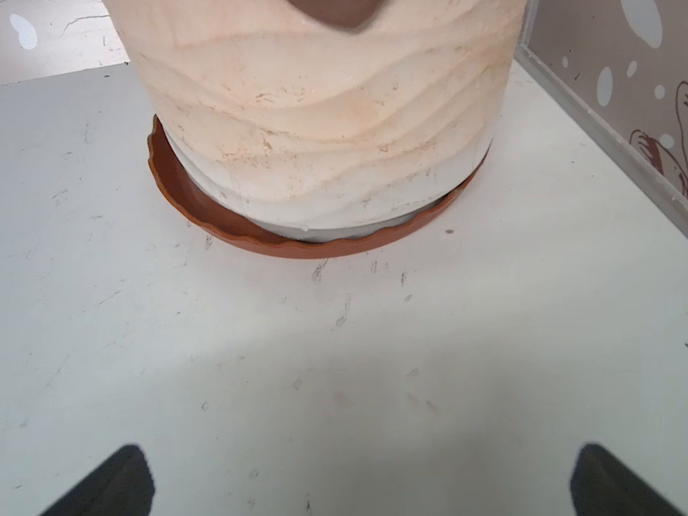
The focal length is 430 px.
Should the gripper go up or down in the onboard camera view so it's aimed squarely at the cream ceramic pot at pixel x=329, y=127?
up
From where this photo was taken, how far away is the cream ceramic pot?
16.0 cm
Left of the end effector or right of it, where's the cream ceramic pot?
left
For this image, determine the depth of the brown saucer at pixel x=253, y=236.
22.8 cm
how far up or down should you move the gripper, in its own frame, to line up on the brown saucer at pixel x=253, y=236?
2.0 cm down
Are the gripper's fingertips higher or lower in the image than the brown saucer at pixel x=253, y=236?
lower
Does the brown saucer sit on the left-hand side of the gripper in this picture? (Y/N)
Y
